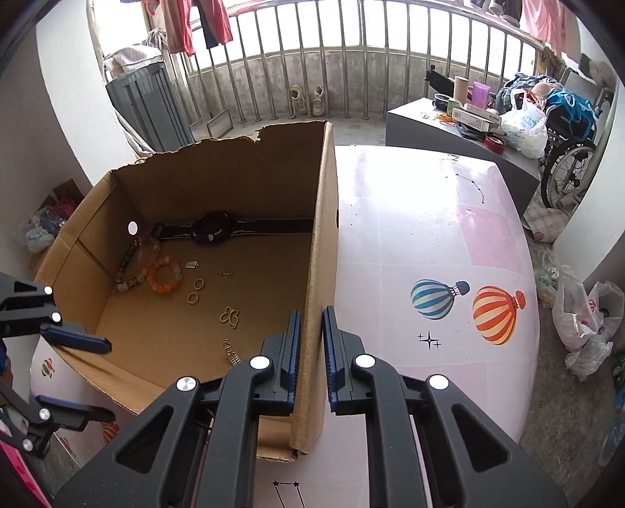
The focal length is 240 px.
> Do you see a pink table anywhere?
Yes.
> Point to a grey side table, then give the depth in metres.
column 410, row 117, 0.627 metres
